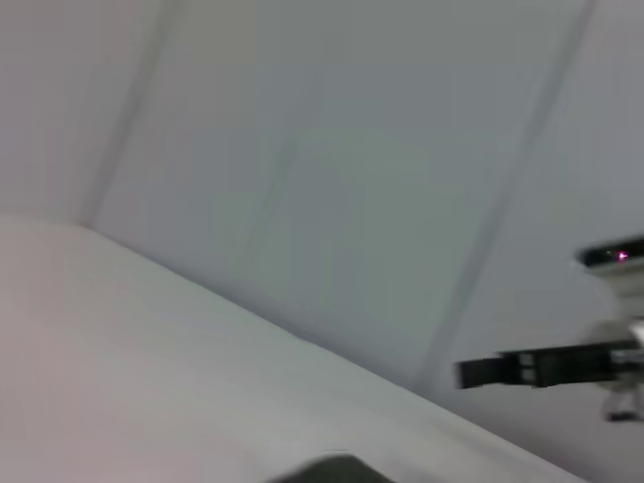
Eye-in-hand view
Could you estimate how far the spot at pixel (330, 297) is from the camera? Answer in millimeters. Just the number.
1044
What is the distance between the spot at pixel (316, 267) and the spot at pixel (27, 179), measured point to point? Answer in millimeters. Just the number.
561
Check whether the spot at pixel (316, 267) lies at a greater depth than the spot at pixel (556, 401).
yes
